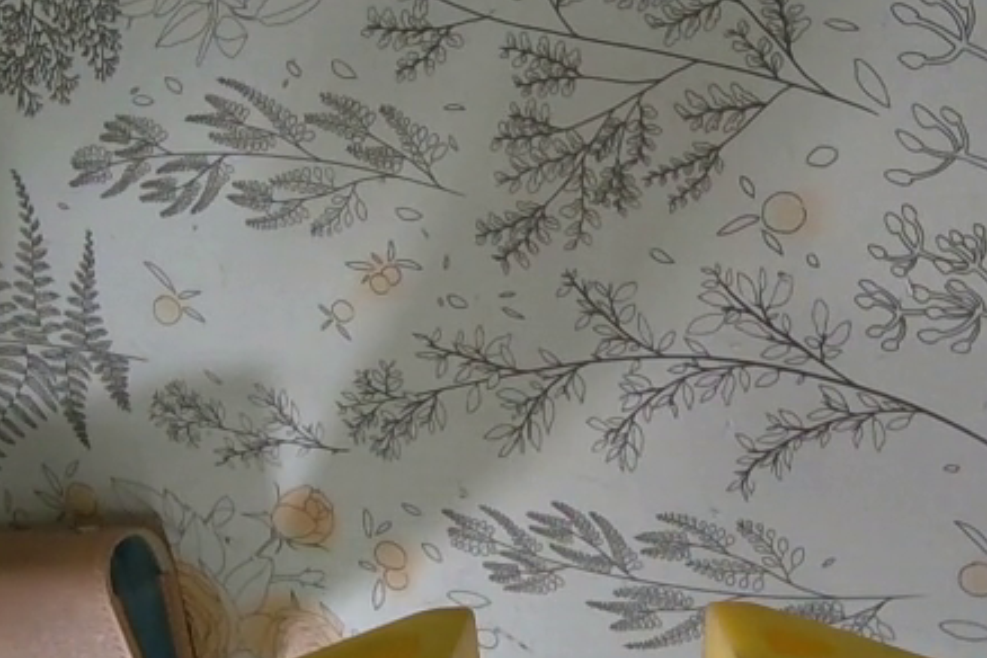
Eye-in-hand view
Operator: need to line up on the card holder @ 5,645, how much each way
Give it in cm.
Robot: 15.6 centimeters to the left and 10.9 centimeters down
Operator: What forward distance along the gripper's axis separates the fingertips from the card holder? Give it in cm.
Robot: roughly 10.7 centimeters
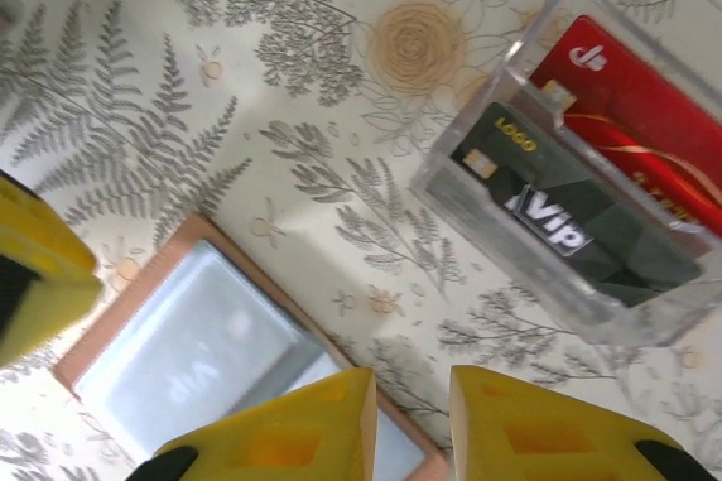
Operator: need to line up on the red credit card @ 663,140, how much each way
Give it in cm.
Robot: 8.0 centimeters to the right and 2.4 centimeters up
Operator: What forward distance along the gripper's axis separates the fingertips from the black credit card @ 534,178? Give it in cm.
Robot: roughly 8.9 centimeters
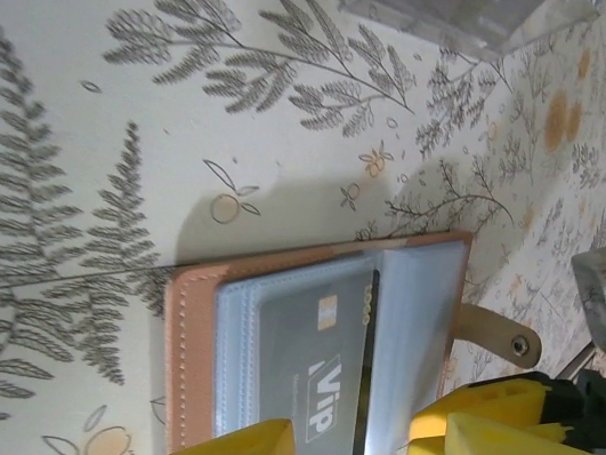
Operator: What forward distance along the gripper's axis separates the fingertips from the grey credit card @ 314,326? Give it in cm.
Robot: roughly 5.3 centimeters
